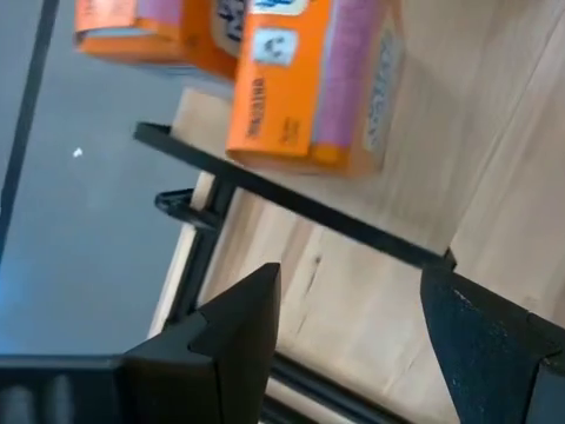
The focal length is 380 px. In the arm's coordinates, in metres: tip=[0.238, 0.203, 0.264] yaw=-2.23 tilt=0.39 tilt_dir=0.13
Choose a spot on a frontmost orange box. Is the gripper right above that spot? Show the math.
Frontmost orange box: pixel (320, 68)
Going straight down, the gripper lands at: (393, 236)
Gap right in the image ~ -0.011 m
Gap up in the image ~ 0.062 m
Image right, in the arm's axes = (cos(yaw), sin(yaw)) = (cos(-2.23), sin(-2.23)) = (-0.612, -0.790)
Image up, in the arm's axes = (-sin(yaw), cos(yaw)) = (0.790, -0.612)
Move = gap right * image right + gap up * image up = -0.011 * (-0.612, -0.790) + 0.062 * (0.790, -0.612) = (0.056, -0.029) m
New position = tip + move = (0.238, 0.203) + (0.056, -0.029) = (0.294, 0.174) m
Length of the move = sqrt(0.056**2 + (-0.029)**2) = 0.063 m
Lined up (within 0.02 m)? 0.063 >= 0.02, so no
